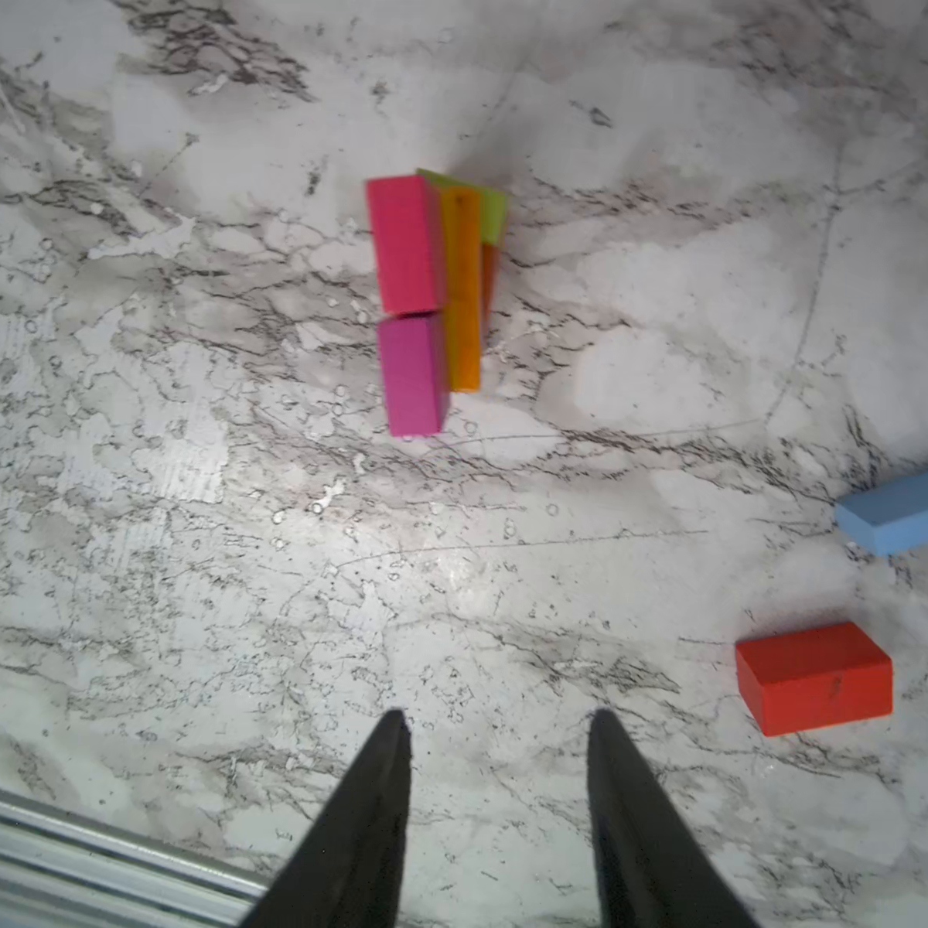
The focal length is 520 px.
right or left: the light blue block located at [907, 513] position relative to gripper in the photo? Right
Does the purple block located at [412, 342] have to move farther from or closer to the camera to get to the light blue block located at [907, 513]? Farther
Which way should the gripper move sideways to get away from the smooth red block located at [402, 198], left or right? Right
